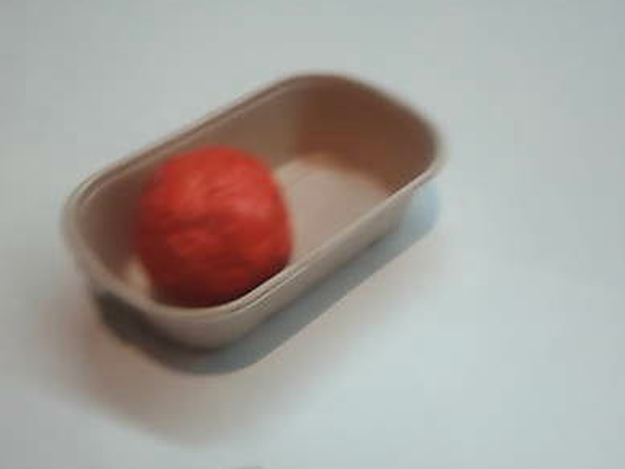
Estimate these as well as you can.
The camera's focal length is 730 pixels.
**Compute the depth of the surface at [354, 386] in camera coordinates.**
0.32 m

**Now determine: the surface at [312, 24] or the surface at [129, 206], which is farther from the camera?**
The surface at [312, 24]

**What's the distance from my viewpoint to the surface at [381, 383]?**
0.32 m

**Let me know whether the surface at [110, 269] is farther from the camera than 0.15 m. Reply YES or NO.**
YES

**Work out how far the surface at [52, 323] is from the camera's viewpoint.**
0.35 m

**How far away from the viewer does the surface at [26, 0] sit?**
0.56 m

